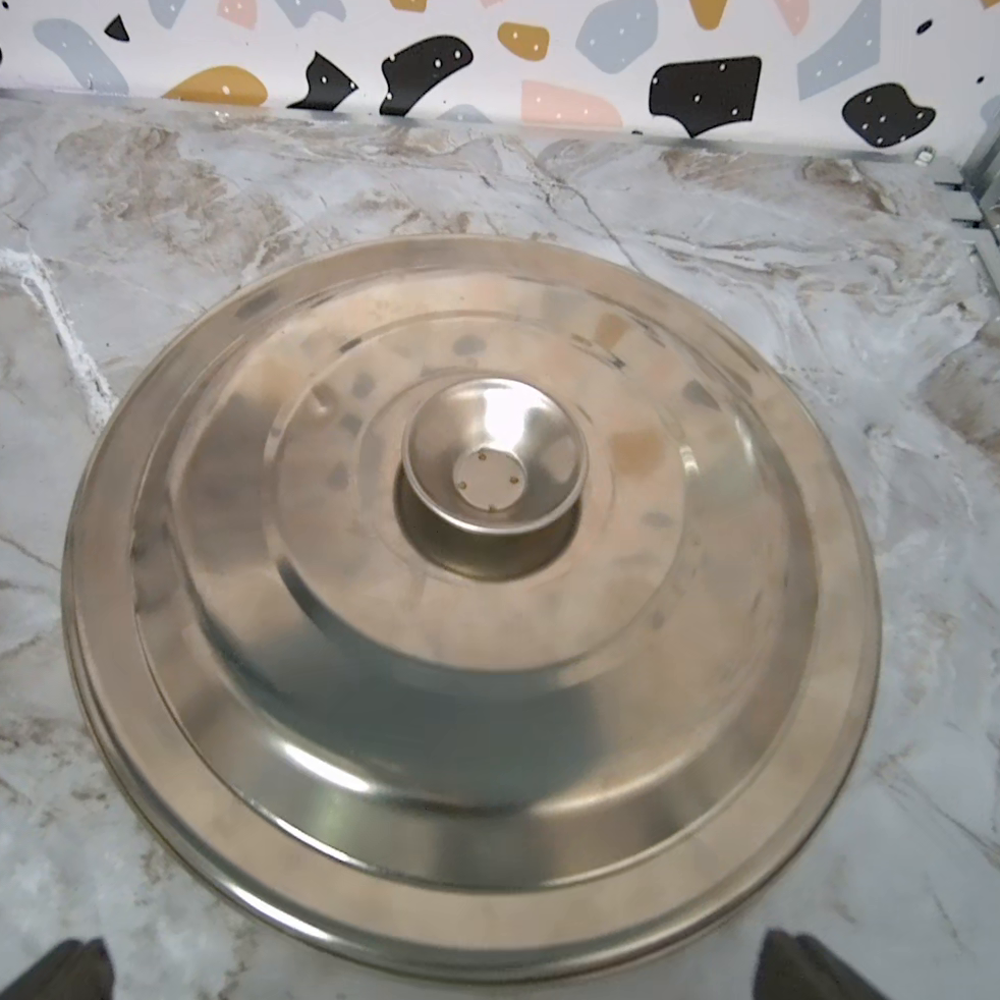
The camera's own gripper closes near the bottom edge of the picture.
**Question:** Please estimate how far the lid lies ahead of the gripper tips along its pointing axis. Round it. Don't use digits.
**Answer:** Eleven centimetres.

